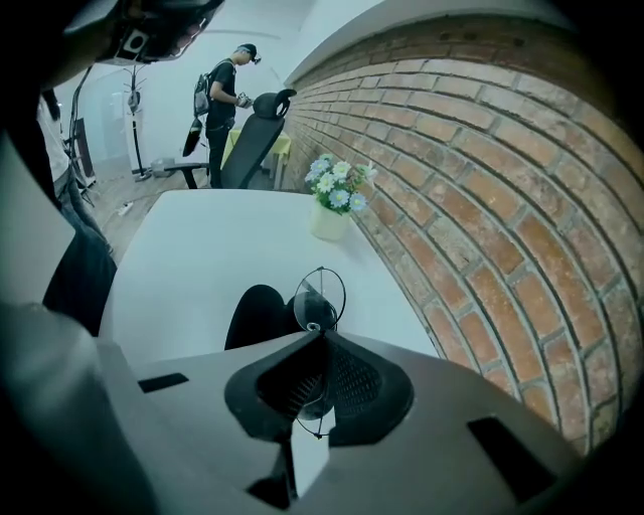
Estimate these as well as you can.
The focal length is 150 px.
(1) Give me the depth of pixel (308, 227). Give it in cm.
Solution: around 38.9 cm
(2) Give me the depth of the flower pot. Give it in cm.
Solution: around 27.1 cm
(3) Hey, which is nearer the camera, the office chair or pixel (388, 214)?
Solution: pixel (388, 214)
